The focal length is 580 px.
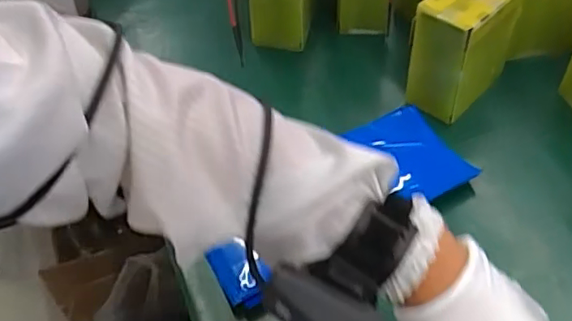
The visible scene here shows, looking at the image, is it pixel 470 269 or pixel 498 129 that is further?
pixel 498 129

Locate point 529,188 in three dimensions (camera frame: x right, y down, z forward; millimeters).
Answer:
(281, 33, 642)

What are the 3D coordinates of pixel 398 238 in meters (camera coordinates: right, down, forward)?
(0.064, 0.044, 0.327)

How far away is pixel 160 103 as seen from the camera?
1.067 ft

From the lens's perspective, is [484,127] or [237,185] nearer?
[237,185]

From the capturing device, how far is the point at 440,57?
0.635m

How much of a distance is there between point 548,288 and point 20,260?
1.170 meters

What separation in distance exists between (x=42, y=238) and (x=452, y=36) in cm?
105.5

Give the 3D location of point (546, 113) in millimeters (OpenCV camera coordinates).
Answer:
(336, -61, 709)

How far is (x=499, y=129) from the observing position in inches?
27.82

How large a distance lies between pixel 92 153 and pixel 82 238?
949 mm

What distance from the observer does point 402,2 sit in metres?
0.788

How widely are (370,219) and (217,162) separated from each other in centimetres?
9.1

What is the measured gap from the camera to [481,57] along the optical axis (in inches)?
26.82

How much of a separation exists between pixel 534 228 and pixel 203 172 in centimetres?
42.8

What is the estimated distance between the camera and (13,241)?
4.444ft

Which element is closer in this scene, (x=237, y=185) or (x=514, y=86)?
(x=237, y=185)

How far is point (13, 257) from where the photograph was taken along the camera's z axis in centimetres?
137.5

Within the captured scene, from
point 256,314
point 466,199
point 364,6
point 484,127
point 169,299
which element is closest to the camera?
point 256,314

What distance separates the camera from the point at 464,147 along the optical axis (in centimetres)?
68.4

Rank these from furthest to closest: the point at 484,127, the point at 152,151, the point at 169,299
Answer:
the point at 169,299, the point at 484,127, the point at 152,151

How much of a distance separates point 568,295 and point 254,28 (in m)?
0.503

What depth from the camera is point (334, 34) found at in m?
0.832
